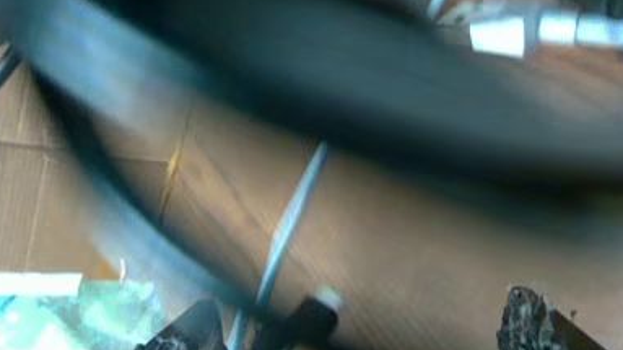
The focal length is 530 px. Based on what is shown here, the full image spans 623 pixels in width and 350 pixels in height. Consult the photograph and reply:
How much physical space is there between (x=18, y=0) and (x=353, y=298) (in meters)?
0.346

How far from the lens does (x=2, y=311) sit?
2.728 feet

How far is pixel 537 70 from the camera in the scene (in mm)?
286

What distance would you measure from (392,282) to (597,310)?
15.2 centimetres

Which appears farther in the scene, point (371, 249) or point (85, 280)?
point (85, 280)

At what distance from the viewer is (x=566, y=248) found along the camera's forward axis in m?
0.260

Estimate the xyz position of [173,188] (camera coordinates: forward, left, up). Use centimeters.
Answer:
(84.3, 21.4, -1.9)

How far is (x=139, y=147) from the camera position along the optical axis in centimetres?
82.6

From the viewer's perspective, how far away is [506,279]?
0.290m

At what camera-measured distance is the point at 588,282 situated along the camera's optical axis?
24.9cm

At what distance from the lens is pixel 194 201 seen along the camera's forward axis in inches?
29.63

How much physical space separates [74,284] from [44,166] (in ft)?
0.673

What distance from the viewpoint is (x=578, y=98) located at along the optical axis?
262 mm

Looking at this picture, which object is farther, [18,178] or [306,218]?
[18,178]

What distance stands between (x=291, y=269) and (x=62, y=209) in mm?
471

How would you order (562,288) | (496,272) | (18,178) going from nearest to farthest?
(562,288), (496,272), (18,178)

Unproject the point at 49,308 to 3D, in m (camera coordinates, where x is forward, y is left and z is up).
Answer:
(0.861, 0.407, -0.207)

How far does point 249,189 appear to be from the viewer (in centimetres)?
59.7

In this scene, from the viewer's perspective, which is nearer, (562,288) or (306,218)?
(562,288)

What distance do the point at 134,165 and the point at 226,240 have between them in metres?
0.274

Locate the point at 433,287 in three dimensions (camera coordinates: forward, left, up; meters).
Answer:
(0.338, -0.079, -0.072)

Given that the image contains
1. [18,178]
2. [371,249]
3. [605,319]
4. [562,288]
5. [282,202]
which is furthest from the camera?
[18,178]

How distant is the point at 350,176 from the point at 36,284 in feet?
2.050
